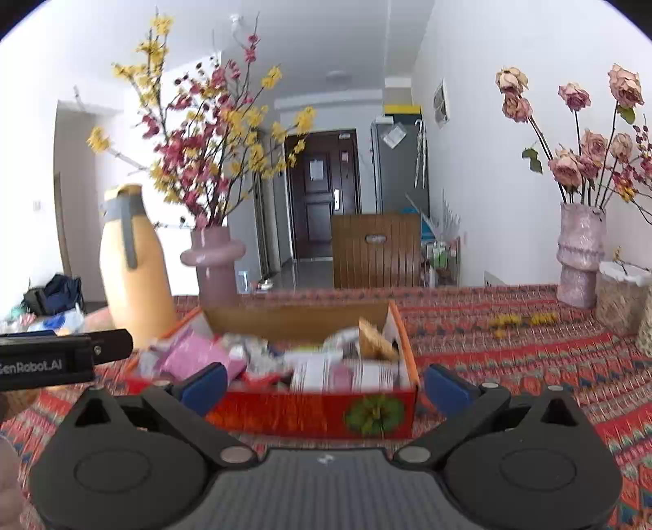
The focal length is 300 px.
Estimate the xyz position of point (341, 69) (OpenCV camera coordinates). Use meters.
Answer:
(0.177, -2.728, 2.940)

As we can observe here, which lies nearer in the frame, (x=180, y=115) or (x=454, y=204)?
(x=454, y=204)

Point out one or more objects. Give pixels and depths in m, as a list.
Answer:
- snack box [310, 412]: 0.269 m

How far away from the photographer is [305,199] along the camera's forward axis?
4.673 m

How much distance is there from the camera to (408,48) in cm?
223.5

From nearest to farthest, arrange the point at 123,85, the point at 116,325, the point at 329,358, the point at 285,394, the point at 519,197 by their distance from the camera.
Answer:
the point at 285,394 → the point at 329,358 → the point at 116,325 → the point at 519,197 → the point at 123,85

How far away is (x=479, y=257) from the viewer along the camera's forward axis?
1.619 m

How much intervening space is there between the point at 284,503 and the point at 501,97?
5.090 feet

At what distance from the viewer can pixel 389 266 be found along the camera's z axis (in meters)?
1.263

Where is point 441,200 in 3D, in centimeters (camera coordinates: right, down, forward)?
(99.6, -81.4, 242.3)

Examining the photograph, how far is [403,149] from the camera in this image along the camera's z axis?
2.789 m

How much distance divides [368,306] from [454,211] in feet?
6.394

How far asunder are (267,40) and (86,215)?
9.881 feet

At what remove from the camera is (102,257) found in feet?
1.474

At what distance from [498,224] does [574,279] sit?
2.902 ft

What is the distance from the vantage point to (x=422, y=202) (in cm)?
294.6

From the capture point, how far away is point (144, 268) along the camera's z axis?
1.534 ft

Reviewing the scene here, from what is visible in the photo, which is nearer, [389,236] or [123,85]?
[389,236]
